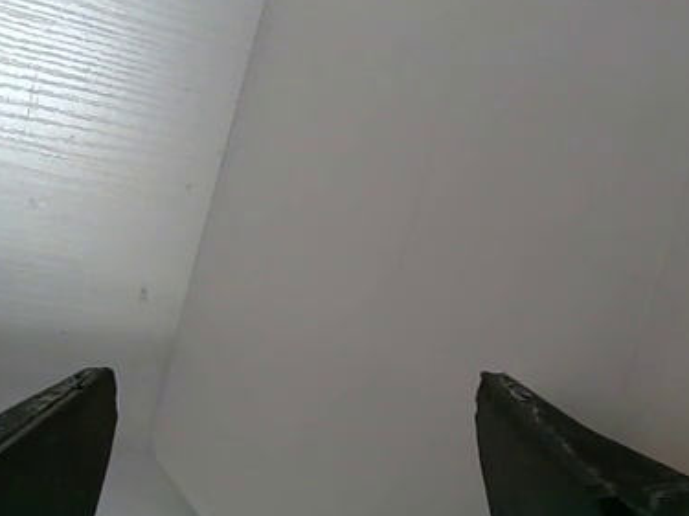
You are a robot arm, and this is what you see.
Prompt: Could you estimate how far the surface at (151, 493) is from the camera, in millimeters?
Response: Looks like 333 millimeters.

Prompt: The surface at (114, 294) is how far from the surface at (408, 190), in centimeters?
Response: roughly 17.3 centimeters

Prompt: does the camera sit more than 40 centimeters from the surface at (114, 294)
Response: No

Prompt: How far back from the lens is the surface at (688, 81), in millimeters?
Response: Around 126 millimeters.

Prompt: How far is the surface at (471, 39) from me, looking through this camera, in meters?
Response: Somewhere near 0.180 meters.

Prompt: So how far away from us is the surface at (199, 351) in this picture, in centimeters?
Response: 29.1 centimeters, roughly.

